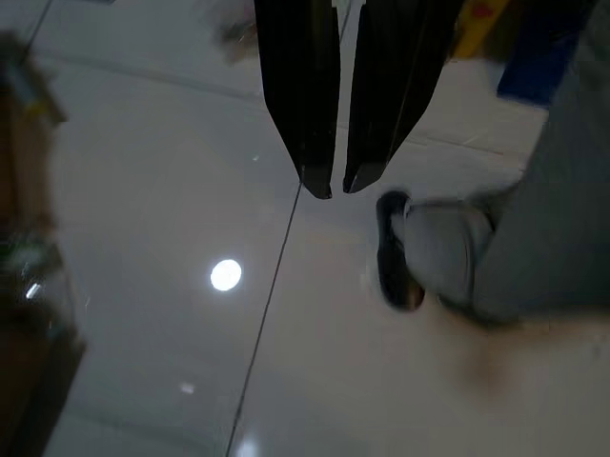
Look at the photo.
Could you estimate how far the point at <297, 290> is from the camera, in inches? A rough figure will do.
22 inches

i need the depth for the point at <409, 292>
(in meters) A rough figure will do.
0.54 meters

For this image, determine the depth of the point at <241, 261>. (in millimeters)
564 millimeters

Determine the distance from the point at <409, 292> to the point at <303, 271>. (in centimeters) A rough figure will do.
16 centimeters

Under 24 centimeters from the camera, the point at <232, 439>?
no

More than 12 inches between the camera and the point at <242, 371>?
yes

